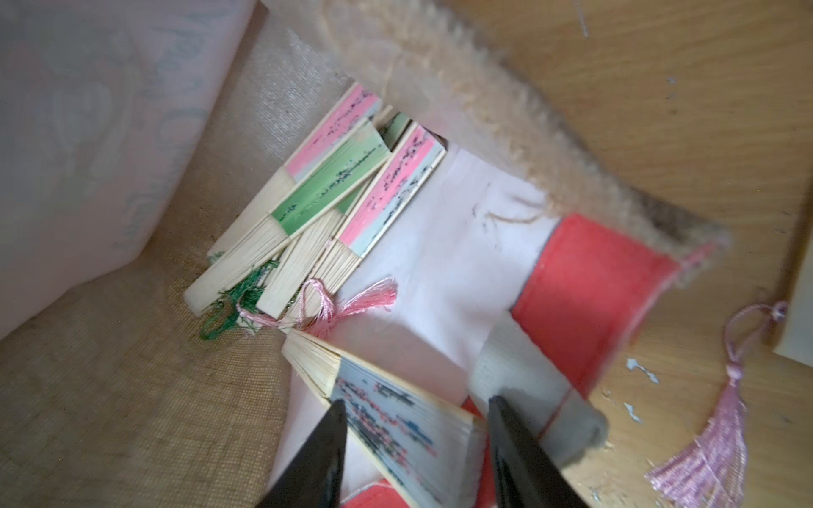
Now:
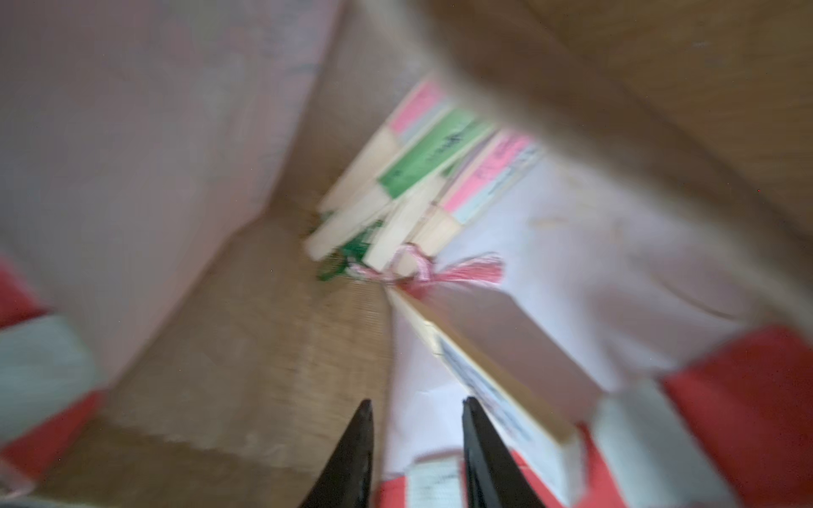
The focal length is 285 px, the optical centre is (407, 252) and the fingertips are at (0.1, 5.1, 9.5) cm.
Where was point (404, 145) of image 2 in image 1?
[299, 181]
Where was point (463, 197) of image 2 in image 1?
[358, 229]
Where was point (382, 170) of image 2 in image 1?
[277, 206]
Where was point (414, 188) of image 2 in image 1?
[311, 223]
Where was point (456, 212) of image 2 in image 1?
[353, 245]
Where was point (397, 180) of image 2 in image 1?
[292, 215]
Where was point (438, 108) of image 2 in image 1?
[329, 149]
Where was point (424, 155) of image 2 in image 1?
[318, 190]
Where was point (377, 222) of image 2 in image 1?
[271, 261]
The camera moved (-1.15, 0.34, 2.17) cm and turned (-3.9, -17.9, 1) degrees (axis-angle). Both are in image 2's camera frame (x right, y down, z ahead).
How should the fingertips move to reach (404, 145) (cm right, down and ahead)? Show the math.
In image 1: (299, 181)
Lens distortion: small, but non-square pixels can throw off triangulation
Depth: about 20.7 cm
Right of the camera: about -0.2 cm
Down from the camera: about -7.3 cm
Offset = (right, down, depth) - fingertips = (-0.2, -7.3, 20.7) - (0.1, 5.1, 9.5) = (-0.3, -12.4, 11.2) cm
Between the fingers? no
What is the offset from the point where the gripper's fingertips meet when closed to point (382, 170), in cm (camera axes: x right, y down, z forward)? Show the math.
In image 1: (277, 206)
Lens distortion: small, but non-square pixels can throw off triangulation
Depth: about 22.0 cm
Right of the camera: about -1.9 cm
Down from the camera: about -5.9 cm
Offset = (right, down, depth) - fingertips = (-1.9, -5.9, 22.0) - (0.1, 5.1, 9.5) = (-2.0, -11.0, 12.5) cm
Between the fingers? no
